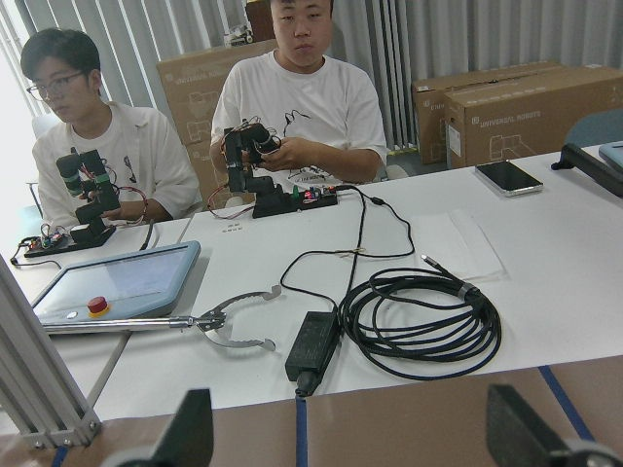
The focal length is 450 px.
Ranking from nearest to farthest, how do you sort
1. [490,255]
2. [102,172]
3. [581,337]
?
[581,337] < [490,255] < [102,172]

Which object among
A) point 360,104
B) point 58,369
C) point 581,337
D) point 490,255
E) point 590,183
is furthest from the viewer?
point 360,104

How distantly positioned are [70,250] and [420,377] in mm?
893

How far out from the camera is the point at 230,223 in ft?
3.481

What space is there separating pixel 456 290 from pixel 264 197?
0.548 meters

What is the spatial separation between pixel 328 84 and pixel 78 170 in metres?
0.682

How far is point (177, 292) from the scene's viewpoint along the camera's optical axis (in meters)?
0.779

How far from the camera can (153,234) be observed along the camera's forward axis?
1.077 meters

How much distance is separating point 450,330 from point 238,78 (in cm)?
98.4

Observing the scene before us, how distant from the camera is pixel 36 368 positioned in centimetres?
39.5

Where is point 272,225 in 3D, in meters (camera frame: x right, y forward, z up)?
(-0.092, 1.007, 0.019)

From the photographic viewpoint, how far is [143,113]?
1.382 metres

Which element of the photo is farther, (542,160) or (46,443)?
(542,160)

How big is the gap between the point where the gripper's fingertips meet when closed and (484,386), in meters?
0.376

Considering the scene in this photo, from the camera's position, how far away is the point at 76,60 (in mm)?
1096

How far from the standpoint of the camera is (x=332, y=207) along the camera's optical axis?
103.4 centimetres

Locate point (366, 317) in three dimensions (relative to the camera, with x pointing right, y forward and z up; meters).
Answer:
(0.076, 0.652, -0.121)

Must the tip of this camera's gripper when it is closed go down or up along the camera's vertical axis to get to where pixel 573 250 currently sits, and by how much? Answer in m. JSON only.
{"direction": "up", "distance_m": 0.031}

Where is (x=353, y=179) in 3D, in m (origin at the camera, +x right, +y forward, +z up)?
(0.104, 1.166, 0.139)

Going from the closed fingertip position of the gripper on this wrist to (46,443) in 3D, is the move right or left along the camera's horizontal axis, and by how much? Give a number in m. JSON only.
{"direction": "left", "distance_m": 0.271}

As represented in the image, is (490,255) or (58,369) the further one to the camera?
(490,255)

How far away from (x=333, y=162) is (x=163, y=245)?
0.437 metres

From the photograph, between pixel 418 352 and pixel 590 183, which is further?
pixel 590 183

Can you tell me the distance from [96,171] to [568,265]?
0.961 m

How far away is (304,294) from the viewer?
2.424ft

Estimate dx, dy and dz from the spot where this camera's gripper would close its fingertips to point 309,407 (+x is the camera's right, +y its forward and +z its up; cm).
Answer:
(-1.7, 33.4, -13.2)

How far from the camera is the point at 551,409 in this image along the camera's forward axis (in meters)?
0.437
